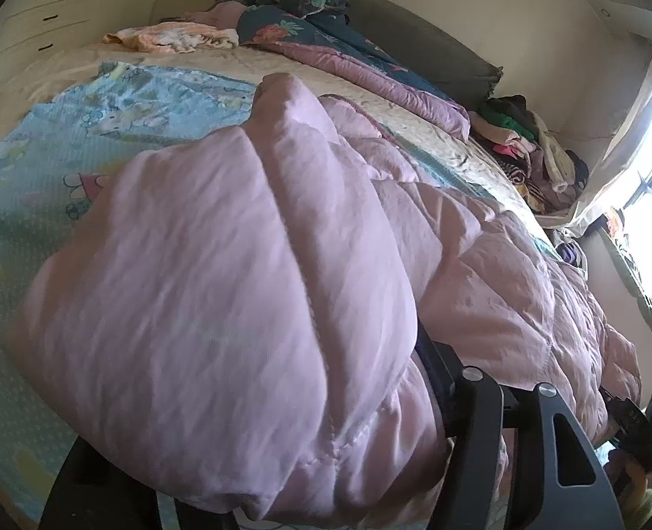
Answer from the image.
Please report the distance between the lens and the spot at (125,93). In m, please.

0.28 meters from the camera.

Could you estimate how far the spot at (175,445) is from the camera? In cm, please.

About 4 centimeters from the camera.

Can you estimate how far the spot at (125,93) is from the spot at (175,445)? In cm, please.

Roughly 48 centimeters in a straight line.

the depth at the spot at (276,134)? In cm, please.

Roughly 8 centimeters.

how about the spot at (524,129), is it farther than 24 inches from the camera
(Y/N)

Y

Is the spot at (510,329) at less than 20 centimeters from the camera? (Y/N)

Y

